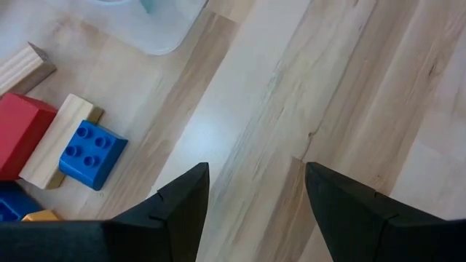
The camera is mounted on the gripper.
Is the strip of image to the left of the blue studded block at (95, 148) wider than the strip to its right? No
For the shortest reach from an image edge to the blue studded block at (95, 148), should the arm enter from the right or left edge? Left
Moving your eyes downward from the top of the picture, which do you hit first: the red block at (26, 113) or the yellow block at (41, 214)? The red block
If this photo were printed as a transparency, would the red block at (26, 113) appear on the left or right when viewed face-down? Right
